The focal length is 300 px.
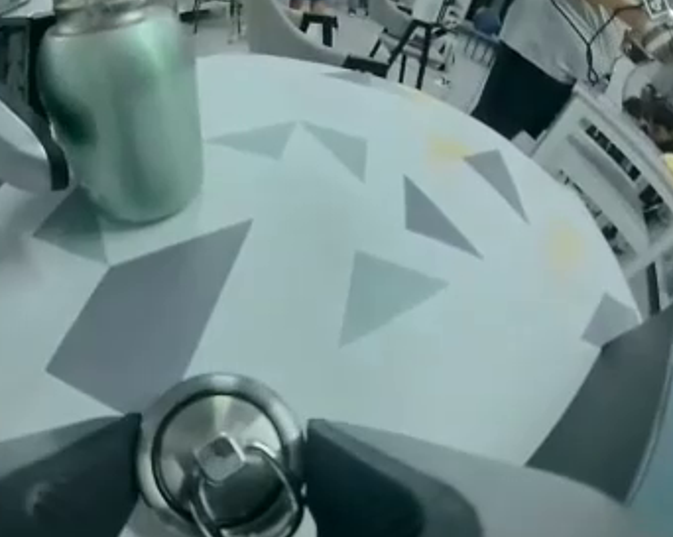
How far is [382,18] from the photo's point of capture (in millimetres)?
1535

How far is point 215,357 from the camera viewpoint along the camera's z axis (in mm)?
121

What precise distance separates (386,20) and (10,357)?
2.143m

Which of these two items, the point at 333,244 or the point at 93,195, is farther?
the point at 333,244

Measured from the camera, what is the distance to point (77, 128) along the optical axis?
8.9 cm

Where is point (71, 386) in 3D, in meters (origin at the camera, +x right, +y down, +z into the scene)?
(-0.111, 0.054, 0.087)

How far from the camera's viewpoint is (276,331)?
138 millimetres

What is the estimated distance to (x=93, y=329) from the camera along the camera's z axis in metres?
0.104

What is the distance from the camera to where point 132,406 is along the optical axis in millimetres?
96

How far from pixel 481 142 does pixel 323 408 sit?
13.20 inches

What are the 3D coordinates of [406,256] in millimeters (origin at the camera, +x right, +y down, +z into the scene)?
(44, -7, 194)

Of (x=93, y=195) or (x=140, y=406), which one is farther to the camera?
(x=93, y=195)

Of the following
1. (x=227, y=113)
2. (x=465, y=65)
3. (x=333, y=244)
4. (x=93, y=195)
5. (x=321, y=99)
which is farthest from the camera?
(x=465, y=65)

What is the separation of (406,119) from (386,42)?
1913mm

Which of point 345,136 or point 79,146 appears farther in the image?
point 345,136

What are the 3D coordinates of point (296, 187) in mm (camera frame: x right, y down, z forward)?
(-25, -55, 197)

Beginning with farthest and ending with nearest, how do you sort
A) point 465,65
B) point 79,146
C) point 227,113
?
1. point 465,65
2. point 227,113
3. point 79,146

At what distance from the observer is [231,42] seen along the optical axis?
2179 millimetres

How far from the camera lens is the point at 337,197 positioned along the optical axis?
0.203 metres

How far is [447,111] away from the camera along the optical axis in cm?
35.3

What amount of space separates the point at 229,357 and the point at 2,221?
176 mm

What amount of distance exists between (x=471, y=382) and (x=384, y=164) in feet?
0.557

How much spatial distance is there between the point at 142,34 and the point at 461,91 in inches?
140.15
